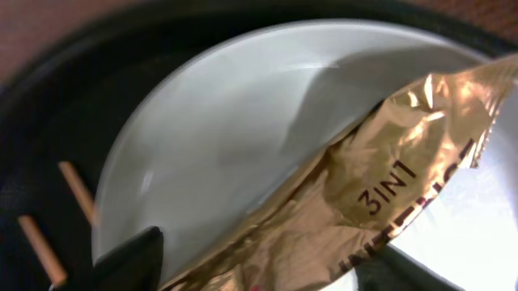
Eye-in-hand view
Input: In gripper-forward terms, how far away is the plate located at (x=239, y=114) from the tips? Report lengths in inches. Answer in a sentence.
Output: The along-axis distance from the fingertips to the plate located at (x=239, y=114) works out to 1.3 in.
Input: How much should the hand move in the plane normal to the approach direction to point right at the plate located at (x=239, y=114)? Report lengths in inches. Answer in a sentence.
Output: To center the plate located at (x=239, y=114) on the tool axis, the gripper moves 0.3 in left and 1.5 in up.
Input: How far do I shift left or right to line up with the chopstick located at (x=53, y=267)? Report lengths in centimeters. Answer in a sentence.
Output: The left/right displacement of the chopstick located at (x=53, y=267) relative to the tool tip is 11.6 cm left.
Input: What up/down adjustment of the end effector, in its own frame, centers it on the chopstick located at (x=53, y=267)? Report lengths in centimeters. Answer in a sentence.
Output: The up/down move of the end effector in its own frame that lines it up with the chopstick located at (x=53, y=267) is 5.4 cm down.
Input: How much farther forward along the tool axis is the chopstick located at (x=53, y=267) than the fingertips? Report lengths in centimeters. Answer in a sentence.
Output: In the gripper's forward direction, the gap from the tips to the chopstick located at (x=53, y=267) measures 3.3 cm.
